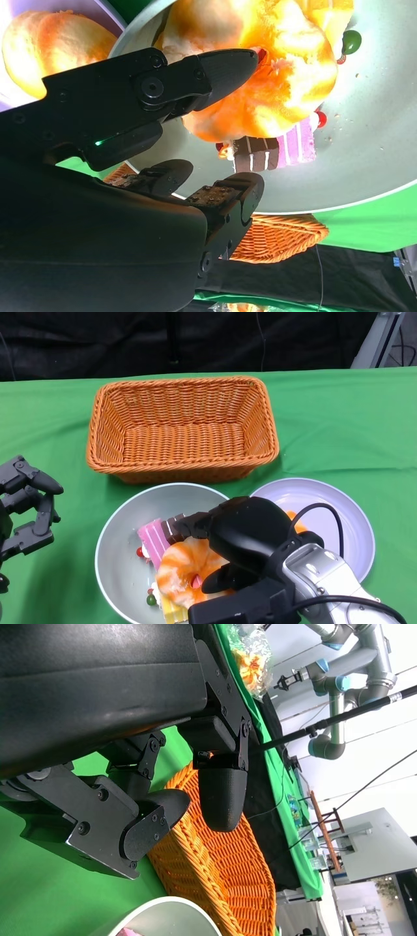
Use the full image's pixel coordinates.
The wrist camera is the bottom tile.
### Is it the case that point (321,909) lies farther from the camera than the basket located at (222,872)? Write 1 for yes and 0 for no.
1

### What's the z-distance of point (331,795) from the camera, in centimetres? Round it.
About 199cm

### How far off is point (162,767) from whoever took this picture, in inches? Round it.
About 17in

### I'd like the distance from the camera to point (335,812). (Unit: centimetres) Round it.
About 121cm

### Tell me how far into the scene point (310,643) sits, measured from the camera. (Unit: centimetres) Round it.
About 159cm

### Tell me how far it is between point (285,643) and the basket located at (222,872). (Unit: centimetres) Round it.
About 162cm

